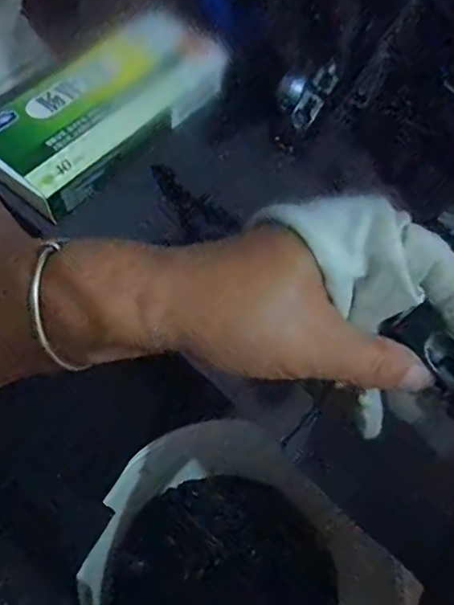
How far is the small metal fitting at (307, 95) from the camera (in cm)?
36.2
